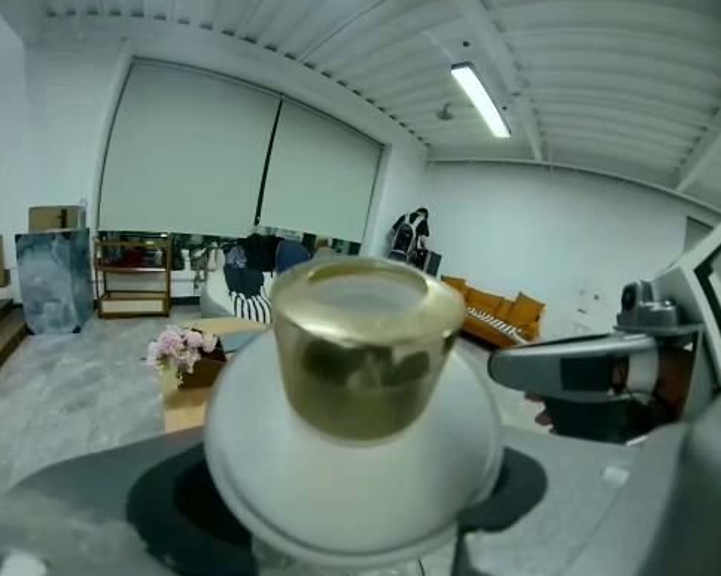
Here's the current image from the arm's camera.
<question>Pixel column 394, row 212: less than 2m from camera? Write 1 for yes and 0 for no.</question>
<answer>0</answer>
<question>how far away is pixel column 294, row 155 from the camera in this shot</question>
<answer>~2.41m.</answer>
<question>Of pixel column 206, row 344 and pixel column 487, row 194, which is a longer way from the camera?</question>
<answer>Pixel column 487, row 194.</answer>
